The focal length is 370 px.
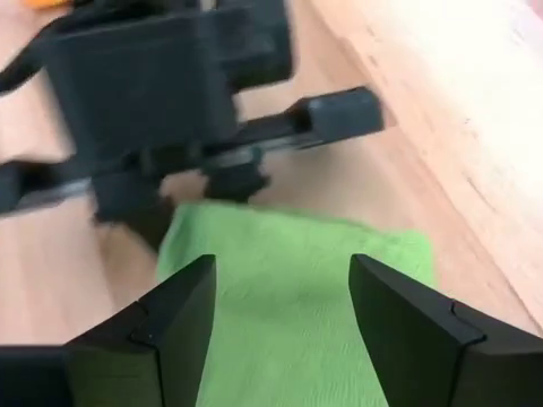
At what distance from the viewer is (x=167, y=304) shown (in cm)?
7.2

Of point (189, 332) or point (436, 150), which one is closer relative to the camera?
point (189, 332)

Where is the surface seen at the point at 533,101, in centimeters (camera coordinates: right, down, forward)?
(14.5, -5.7, 20.9)

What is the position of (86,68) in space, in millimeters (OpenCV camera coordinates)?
(-47, -35, 92)

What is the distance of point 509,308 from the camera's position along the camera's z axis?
172 mm

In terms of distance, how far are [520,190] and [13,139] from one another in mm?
303

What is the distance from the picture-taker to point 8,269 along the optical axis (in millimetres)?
200

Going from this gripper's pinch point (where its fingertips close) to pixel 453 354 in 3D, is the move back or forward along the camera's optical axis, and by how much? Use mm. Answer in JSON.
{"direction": "back", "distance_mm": 46}

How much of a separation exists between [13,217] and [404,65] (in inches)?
9.97

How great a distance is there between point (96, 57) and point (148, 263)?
0.127m

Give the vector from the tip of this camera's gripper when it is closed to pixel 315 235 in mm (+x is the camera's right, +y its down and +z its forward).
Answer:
(14, -4, 60)

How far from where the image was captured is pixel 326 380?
15.8 centimetres

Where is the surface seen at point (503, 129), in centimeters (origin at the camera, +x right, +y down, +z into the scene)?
(12.6, -4.0, 20.4)

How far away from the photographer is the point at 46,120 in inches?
9.31

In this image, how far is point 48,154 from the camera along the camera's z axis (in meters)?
0.227

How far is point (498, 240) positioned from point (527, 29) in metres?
0.137

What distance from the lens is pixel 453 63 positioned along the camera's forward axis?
0.222 m

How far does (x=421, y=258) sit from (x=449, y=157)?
2.47 inches

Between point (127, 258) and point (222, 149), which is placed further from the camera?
point (127, 258)

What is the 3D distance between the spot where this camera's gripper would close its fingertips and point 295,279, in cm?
5.9

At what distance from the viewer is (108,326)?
0.063 m

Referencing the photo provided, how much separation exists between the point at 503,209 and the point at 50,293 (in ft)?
0.792

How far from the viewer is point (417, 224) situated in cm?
18.9

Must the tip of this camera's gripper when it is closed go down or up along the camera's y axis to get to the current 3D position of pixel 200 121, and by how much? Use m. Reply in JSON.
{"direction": "up", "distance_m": 0.043}

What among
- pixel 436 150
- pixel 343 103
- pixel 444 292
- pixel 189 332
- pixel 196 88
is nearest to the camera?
pixel 189 332

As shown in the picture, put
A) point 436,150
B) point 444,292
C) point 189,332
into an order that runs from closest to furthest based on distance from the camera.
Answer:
point 189,332 < point 444,292 < point 436,150
